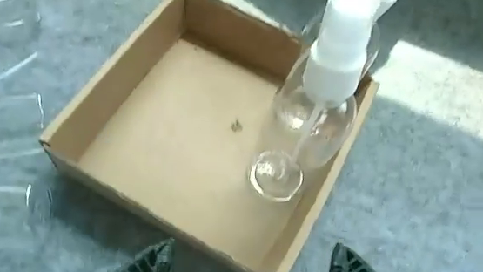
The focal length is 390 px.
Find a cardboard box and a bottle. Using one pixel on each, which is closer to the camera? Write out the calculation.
Cardboard box: at (158, 132), depth: about 26.8 cm
Bottle: at (311, 115), depth: about 17.9 cm
Depths: 17.9 < 26.8
Answer: bottle
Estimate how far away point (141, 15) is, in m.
0.314
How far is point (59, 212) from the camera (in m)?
0.244
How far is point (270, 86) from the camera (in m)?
0.291
